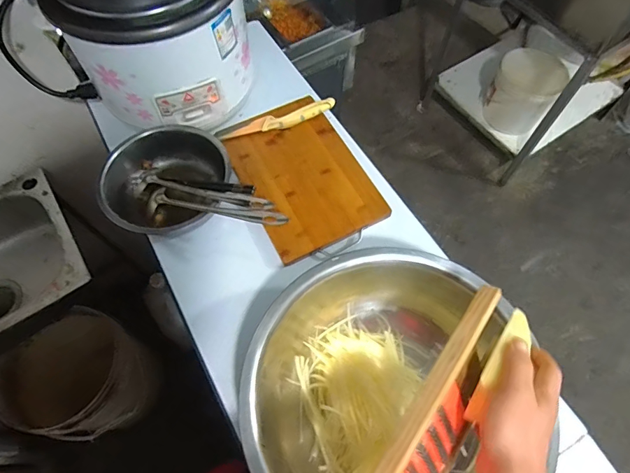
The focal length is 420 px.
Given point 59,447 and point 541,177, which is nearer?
point 59,447

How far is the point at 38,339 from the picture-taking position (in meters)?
1.113

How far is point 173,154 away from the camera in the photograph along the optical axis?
2.463 ft

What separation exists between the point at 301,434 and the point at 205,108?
540 mm

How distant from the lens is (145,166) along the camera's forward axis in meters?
0.726

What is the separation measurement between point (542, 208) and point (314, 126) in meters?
1.262

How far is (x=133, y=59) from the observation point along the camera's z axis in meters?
0.612

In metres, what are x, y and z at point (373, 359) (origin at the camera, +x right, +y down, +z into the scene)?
(0.076, 0.160, 0.540)

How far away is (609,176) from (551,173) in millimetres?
207

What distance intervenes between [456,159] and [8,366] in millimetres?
1683

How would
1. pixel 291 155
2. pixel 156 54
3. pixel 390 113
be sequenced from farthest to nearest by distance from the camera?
pixel 390 113 → pixel 291 155 → pixel 156 54

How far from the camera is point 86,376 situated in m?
1.243

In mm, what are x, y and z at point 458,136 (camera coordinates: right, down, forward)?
(644, -446, 1845)

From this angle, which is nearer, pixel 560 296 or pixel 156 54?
pixel 156 54

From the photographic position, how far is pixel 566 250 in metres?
1.548

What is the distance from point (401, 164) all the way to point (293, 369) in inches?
55.85

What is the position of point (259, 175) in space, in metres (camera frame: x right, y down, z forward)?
(-0.096, -0.107, 0.729)

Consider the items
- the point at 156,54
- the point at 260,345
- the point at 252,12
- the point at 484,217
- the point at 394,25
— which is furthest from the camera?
the point at 394,25

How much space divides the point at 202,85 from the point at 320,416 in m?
0.536

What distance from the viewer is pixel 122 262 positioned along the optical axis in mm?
1282

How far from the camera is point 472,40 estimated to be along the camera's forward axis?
79.72 inches

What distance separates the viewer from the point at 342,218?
0.684m

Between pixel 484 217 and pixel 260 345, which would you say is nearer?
pixel 260 345
